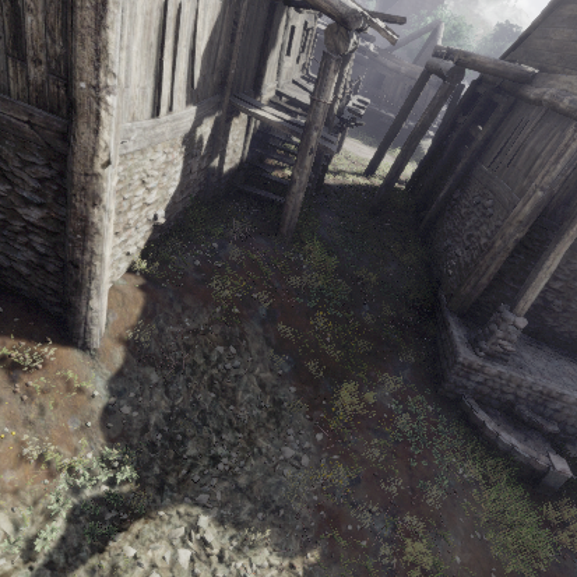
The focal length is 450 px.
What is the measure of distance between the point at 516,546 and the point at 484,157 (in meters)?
11.1

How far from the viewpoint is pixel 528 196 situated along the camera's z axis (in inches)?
398

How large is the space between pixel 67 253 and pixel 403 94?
28419 mm

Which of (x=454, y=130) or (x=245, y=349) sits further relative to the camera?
(x=454, y=130)

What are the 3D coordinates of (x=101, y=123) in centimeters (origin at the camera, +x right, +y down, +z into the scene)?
(-219, -194, 558)

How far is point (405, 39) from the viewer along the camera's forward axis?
101 ft

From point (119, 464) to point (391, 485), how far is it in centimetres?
475

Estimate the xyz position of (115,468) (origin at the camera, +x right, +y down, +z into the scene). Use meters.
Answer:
(-2.54, 2.69, 6.79)

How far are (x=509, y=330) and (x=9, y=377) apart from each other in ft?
30.7

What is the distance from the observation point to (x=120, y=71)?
5.53 metres

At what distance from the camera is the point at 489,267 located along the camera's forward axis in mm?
10867

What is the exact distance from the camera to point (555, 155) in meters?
9.75

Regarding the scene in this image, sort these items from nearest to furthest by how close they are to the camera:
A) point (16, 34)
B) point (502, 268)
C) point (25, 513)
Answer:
point (16, 34), point (25, 513), point (502, 268)

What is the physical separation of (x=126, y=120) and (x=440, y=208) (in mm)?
11536

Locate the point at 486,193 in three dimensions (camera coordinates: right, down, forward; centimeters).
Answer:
(578, -273, 1259)

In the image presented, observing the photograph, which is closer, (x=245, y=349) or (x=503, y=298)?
(x=245, y=349)

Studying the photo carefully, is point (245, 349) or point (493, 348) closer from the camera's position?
point (245, 349)

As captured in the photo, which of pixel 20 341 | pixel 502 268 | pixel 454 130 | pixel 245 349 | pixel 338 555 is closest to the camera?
pixel 20 341

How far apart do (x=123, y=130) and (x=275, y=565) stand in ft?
21.9

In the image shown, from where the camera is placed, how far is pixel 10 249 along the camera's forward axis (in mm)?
6584

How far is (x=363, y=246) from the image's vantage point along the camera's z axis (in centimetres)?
1410

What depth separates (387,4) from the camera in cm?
5149

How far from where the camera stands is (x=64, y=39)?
17.4 feet
